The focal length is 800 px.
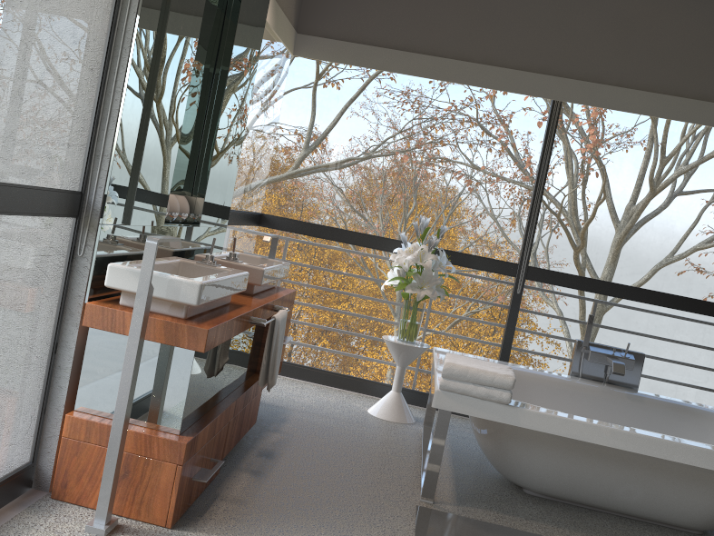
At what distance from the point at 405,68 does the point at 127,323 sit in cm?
324

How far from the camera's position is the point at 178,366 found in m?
2.81

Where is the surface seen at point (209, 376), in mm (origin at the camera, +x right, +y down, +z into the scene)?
(-571, 418, 3090)

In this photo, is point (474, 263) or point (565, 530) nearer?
point (565, 530)

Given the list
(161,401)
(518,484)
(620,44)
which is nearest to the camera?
(161,401)

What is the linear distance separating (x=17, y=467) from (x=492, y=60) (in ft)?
12.8

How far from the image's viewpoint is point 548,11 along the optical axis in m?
5.30

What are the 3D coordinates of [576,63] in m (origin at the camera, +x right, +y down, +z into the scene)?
(1.43, -1.34, 5.30)

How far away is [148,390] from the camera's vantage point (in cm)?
283

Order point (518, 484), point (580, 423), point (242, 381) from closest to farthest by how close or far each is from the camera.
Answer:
1. point (580, 423)
2. point (242, 381)
3. point (518, 484)

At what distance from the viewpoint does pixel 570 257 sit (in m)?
6.97

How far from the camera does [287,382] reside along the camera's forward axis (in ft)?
17.9

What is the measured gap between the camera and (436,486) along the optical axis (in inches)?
153

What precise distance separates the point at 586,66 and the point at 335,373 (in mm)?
2636

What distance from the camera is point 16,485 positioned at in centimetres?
274

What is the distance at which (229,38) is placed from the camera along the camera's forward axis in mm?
3909

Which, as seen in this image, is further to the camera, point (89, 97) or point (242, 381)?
point (89, 97)

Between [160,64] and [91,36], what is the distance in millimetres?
2821

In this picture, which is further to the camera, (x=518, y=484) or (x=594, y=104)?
(x=594, y=104)

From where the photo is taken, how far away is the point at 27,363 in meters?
4.77

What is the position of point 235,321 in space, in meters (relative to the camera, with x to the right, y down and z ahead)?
(-0.48, 0.21, 3.13)

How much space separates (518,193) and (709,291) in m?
16.4

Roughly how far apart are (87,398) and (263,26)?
2.49m
